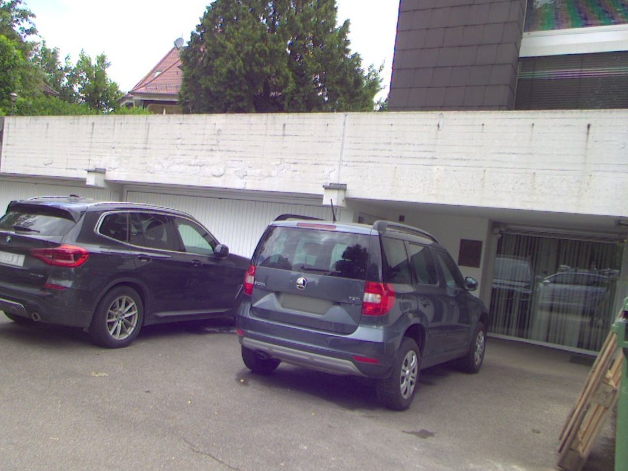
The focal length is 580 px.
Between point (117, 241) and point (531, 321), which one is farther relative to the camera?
point (531, 321)

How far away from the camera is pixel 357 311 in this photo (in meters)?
5.09

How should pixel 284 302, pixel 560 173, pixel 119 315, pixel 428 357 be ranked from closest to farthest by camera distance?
pixel 284 302 → pixel 428 357 → pixel 119 315 → pixel 560 173

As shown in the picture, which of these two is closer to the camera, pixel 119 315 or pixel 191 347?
pixel 119 315

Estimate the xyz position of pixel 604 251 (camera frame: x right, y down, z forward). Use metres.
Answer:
(5.83, 0.34, 12.44)

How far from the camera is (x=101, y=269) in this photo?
615cm

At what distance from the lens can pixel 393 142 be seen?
913 cm

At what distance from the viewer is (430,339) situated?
19.3ft

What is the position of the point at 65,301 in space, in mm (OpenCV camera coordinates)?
(-2603, 665, 5828)

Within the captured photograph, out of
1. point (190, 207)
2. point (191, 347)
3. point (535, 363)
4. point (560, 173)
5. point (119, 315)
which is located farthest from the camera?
point (190, 207)

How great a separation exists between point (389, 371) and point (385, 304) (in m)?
0.56

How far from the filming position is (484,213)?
9.33 m

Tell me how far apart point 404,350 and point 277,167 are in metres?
5.31

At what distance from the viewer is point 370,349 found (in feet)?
16.3

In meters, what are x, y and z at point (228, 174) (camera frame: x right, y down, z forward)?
(-1.56, -1.06, 10.42)

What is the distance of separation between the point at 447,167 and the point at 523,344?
3.78m

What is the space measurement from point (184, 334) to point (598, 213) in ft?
18.7

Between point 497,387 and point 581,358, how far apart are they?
11.9ft

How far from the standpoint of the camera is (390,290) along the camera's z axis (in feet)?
16.8

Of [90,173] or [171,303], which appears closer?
[171,303]

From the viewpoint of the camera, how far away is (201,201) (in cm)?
1138

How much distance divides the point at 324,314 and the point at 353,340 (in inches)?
15.6

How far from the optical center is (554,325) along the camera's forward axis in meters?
10.8
